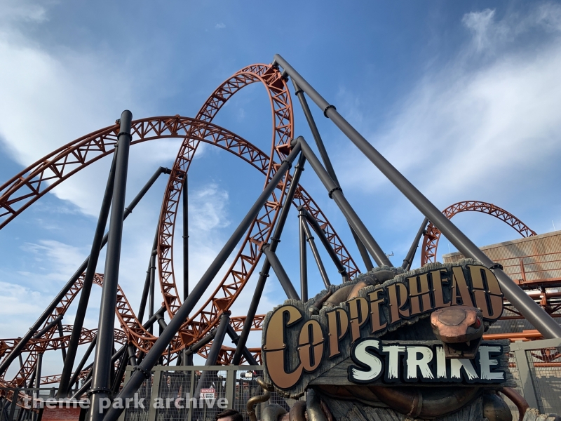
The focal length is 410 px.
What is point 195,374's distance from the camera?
492 centimetres

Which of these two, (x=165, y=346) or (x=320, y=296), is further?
(x=165, y=346)

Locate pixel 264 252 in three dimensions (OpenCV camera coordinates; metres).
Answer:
(-0.38, 0.97, 9.62)

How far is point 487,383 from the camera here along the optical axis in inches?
119

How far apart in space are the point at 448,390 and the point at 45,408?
8.94m

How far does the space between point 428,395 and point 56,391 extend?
30.8 ft

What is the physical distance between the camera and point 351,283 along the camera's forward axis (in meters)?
3.70

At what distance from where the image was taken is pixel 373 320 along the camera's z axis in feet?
10.7

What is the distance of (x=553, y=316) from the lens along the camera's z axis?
1109 centimetres

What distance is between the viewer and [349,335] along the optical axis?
126 inches

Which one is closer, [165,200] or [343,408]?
[343,408]

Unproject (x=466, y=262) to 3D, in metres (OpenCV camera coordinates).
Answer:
(1.56, 0.44, 3.46)

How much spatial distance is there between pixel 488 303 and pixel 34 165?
8.22 m

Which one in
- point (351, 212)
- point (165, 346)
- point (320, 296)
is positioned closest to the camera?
point (320, 296)

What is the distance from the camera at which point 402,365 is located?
307 cm

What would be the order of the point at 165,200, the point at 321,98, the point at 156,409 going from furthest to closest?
the point at 165,200, the point at 321,98, the point at 156,409

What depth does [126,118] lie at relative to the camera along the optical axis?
720 centimetres

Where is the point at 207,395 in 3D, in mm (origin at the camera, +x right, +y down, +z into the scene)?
(-857, 2182, 4875)

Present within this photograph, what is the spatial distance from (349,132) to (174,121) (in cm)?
627

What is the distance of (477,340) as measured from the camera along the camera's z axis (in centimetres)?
303

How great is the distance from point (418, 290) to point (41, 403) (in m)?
9.13

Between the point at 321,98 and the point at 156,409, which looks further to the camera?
the point at 321,98

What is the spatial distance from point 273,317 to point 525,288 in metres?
10.9
